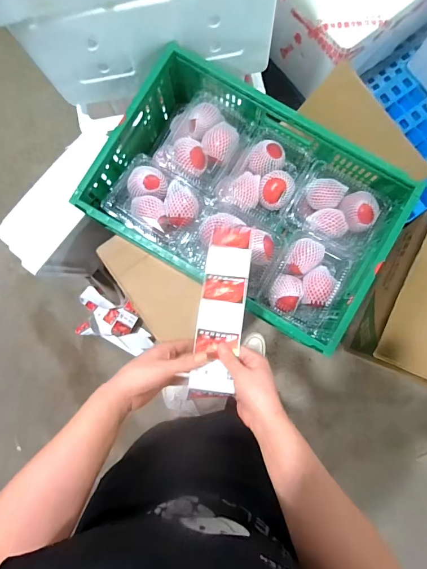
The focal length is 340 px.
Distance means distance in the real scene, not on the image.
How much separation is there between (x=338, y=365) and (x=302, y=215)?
0.756m

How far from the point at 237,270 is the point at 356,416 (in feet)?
3.566

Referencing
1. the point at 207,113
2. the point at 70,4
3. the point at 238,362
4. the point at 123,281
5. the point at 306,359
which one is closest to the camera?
the point at 238,362

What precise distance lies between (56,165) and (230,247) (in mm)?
536

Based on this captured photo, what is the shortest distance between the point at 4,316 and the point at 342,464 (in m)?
1.419

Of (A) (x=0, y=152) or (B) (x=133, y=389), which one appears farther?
(A) (x=0, y=152)

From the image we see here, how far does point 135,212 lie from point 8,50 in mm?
988

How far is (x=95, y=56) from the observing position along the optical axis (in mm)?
692

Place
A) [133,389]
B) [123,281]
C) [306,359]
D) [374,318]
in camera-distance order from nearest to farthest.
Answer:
[133,389] → [123,281] → [374,318] → [306,359]

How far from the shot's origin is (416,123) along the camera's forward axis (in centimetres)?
114.9

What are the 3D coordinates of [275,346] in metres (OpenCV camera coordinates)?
(0.233, 0.232, 1.265)

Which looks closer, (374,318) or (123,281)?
(123,281)

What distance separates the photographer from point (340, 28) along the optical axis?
85.9cm

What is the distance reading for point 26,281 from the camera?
4.273ft

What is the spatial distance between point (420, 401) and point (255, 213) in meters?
1.018

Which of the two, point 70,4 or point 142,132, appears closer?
point 70,4

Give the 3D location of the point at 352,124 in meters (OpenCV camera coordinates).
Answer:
(0.340, -0.392, 0.810)

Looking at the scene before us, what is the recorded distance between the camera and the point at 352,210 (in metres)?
0.718

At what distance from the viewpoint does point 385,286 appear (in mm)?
1173

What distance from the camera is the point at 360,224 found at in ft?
2.350

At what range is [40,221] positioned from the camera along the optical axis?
2.570ft

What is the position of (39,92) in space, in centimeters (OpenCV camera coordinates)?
(-63.7, -70.5, 122.5)

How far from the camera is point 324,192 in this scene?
0.729 meters
